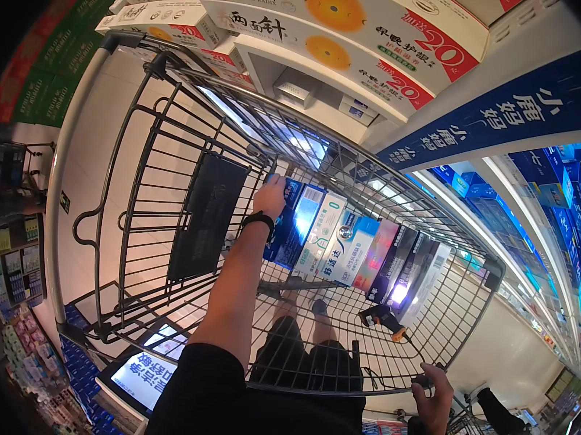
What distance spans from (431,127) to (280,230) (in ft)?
1.516

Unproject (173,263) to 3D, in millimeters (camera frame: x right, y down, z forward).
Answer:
(-230, 87, 386)

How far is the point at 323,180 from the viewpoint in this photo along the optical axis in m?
0.661

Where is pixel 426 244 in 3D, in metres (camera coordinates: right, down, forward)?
(0.362, 0.071, 0.515)

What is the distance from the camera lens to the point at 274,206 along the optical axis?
1.598 feet

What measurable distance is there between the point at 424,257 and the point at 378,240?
14.3 cm

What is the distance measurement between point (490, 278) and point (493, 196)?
190mm

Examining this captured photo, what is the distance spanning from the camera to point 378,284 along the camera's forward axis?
54.1cm

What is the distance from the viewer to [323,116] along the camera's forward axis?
0.340 meters

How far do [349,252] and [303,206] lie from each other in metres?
0.168

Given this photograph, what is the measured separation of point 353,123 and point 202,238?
14.56 inches

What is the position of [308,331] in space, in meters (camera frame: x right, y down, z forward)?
(0.081, 0.545, 0.965)

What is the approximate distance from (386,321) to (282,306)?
30.6 cm

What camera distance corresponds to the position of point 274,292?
67.6 cm

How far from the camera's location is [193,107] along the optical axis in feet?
3.581

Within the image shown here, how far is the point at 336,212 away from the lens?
0.546 metres

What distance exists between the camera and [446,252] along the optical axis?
1.542ft

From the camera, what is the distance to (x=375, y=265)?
1.792 ft
